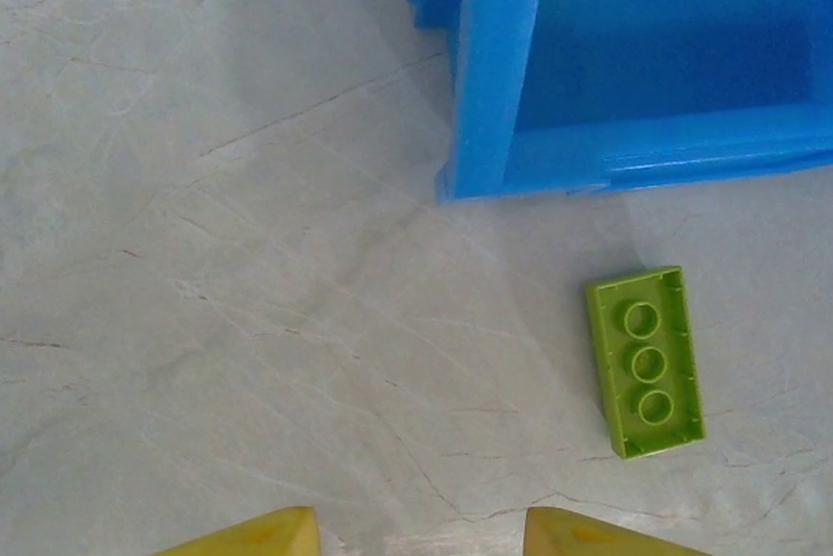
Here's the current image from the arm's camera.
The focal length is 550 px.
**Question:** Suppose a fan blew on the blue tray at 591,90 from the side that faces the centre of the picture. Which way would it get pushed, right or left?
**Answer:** right

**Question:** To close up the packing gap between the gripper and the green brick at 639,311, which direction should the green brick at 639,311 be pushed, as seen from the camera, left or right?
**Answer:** left

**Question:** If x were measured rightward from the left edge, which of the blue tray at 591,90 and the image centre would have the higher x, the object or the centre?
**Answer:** the object

